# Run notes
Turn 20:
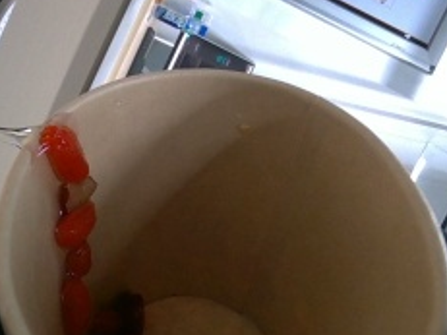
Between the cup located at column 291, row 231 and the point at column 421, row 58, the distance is 156.8 cm.
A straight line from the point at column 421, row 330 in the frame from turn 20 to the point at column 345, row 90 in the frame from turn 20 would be 171.2 cm long.
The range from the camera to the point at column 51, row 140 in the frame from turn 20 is 7.9 cm.
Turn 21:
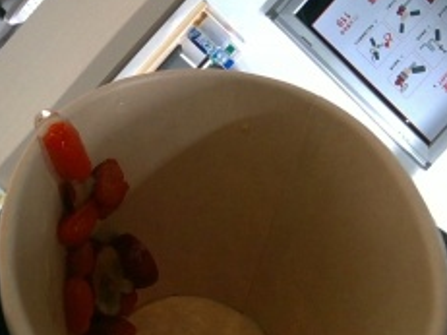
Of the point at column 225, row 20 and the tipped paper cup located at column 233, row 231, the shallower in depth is the tipped paper cup located at column 233, row 231.
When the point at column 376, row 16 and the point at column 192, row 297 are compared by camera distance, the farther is the point at column 376, row 16.
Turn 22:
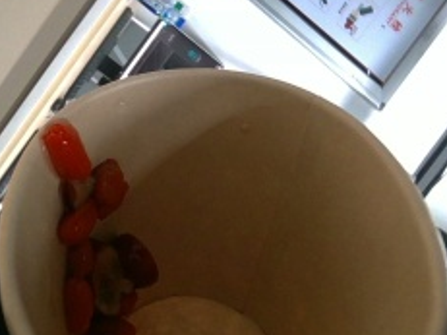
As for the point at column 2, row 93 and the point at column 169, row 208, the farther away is the point at column 2, row 93.
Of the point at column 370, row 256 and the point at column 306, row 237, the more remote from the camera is the point at column 306, row 237.
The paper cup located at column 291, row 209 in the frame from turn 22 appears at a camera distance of 12.2 cm.
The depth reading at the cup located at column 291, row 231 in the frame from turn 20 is 12.1 cm.
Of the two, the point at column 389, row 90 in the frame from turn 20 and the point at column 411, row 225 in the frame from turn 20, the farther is the point at column 389, row 90 in the frame from turn 20.
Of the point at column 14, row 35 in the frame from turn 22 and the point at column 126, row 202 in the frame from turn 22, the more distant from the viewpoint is the point at column 14, row 35 in the frame from turn 22.
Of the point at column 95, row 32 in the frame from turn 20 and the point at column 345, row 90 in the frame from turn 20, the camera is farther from the point at column 345, row 90 in the frame from turn 20.
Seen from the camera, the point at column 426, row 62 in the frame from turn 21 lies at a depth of 153.2 cm.
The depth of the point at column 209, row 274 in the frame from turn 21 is 16.1 cm.
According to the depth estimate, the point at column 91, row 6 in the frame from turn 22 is 131.2 cm from the camera.
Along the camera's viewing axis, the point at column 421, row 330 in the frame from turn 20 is 6.9 cm out.
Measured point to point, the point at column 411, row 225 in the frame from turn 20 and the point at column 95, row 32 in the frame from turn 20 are 143.4 cm apart.
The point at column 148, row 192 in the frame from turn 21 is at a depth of 12.4 cm.
